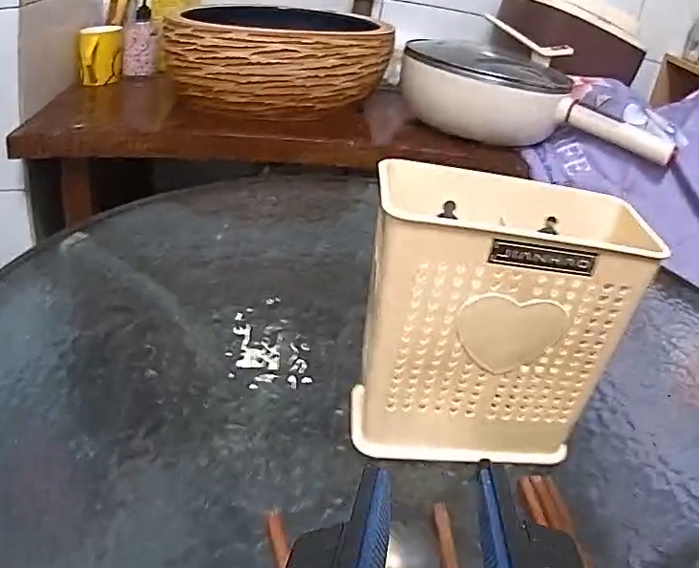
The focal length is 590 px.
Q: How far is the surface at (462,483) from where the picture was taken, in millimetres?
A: around 316 millimetres
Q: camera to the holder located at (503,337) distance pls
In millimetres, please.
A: around 280 millimetres
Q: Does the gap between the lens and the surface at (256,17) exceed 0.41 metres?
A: yes
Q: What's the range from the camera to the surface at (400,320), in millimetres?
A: around 277 millimetres
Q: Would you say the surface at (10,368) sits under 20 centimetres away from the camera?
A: no
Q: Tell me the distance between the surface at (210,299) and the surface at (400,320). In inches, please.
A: around 8.5 inches
